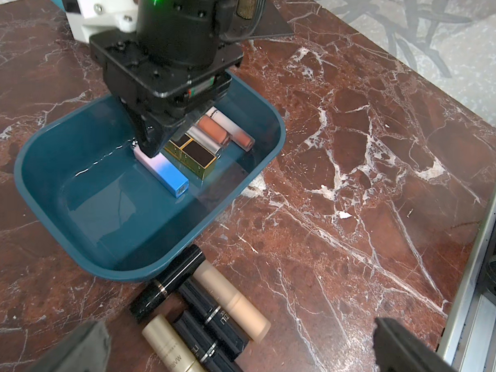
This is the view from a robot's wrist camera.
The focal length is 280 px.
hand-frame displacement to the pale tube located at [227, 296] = 0.01 m to the left, 0.12 m down and 0.12 m forward
